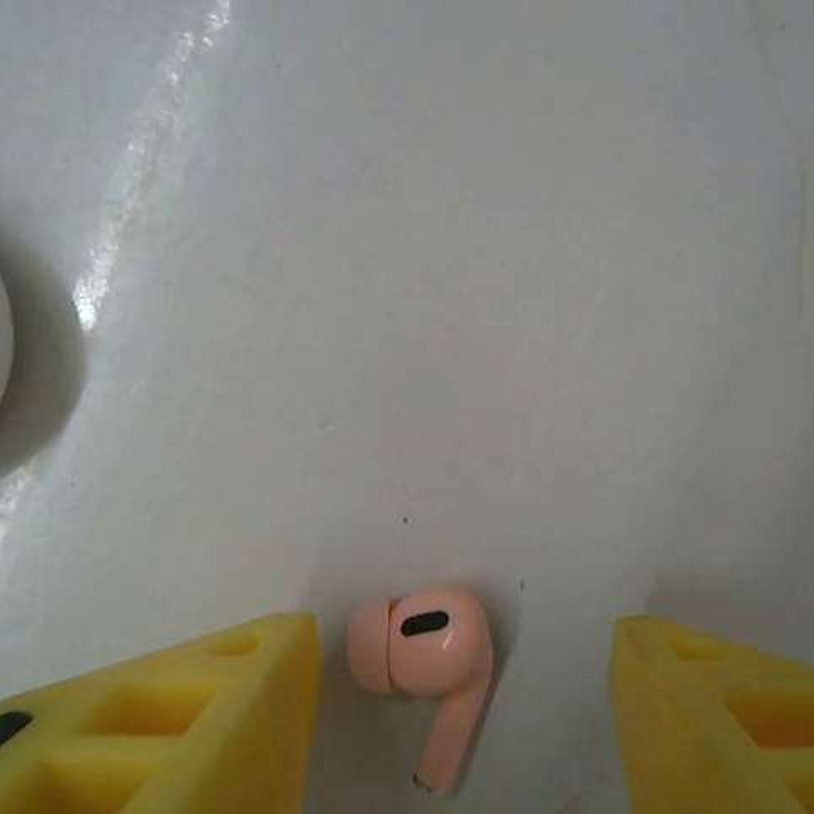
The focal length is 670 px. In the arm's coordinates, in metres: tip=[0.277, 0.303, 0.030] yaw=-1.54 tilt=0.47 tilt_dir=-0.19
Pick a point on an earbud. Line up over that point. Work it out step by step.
Earbud: pixel (423, 643)
Where the gripper would land: (463, 639)
Error right in the image: about -0.006 m
Error up in the image: about 0.000 m
Image right, in the arm's axes = (cos(yaw), sin(yaw)) = (cos(-1.54), sin(-1.54)) = (0.031, -1.000)
Image up, in the arm's axes = (-sin(yaw), cos(yaw)) = (1.000, 0.031)
Move = error right * image right + error up * image up = -0.006 * (0.031, -1.000) + 0.000 * (1.000, 0.031) = (0.000, 0.006) m
New position = tip + move = (0.277, 0.303) + (0.000, 0.006) = (0.277, 0.309) m
Length of the move = sqrt(0.000^2 + 0.006^2) = 0.006 m
Lined up before moving (within 0.02 m)? 0.006 < 0.02, so yes
